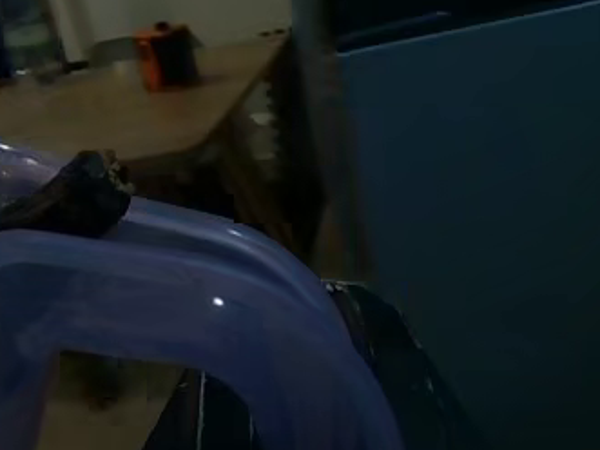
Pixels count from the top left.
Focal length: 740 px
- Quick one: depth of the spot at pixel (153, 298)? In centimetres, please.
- about 7.2 centimetres
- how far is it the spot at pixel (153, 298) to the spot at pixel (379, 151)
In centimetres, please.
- about 25.8 centimetres
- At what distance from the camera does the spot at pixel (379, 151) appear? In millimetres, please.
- about 322 millimetres
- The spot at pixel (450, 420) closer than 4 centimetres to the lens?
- no
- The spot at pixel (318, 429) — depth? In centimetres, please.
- about 7.3 centimetres
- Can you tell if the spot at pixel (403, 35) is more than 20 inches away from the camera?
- no
